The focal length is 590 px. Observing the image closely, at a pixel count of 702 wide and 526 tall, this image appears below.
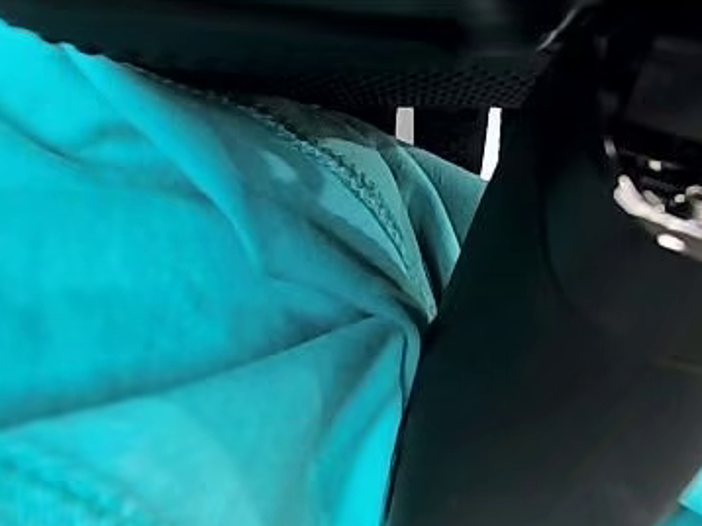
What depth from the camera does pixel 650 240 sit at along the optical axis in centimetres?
6.2

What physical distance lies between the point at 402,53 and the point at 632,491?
0.068 meters

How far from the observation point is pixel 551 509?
0.086m

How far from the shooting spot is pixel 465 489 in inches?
3.56

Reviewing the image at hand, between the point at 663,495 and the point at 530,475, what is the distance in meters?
0.019

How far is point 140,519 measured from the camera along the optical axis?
86 mm

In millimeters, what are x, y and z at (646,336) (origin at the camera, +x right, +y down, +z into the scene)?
(35, 9, 68)

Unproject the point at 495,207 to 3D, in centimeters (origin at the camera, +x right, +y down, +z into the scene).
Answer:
(2.0, -0.8, 7.9)

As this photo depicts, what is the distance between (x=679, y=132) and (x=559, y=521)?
5.8 centimetres

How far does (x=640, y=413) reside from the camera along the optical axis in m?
0.074

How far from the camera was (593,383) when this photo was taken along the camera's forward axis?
74 mm

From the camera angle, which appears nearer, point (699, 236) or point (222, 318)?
point (699, 236)

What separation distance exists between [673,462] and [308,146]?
0.068m

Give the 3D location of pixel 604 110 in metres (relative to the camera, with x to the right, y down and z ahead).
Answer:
(0.029, -0.017, 0.063)

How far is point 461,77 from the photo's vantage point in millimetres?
84

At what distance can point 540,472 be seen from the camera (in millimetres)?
84

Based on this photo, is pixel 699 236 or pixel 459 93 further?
pixel 459 93

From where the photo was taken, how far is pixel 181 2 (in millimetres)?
68

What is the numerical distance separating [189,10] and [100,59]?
0.93 inches

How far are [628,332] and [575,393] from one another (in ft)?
0.039
